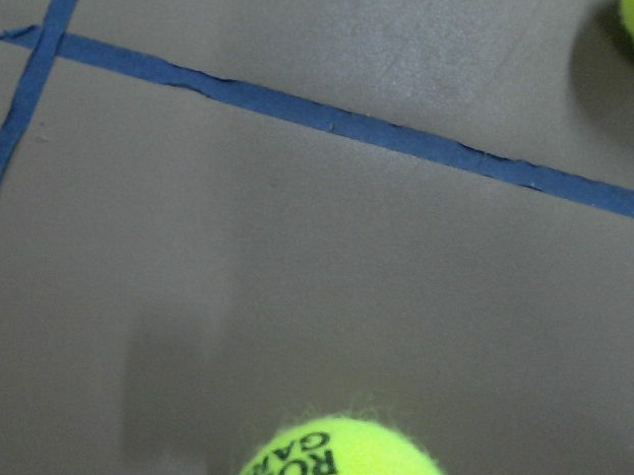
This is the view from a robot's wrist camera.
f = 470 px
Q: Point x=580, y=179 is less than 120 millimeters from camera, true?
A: no
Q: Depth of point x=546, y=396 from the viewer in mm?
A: 165 millimeters
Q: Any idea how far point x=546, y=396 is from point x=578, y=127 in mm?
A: 100 millimeters
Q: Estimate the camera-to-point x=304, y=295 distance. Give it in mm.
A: 169 millimeters
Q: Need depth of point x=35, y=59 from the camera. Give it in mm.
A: 179 millimeters
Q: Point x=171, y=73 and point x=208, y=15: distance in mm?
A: 27 millimeters
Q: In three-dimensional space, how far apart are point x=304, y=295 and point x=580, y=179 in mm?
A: 111 millimeters
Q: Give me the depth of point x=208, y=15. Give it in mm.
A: 181 millimeters
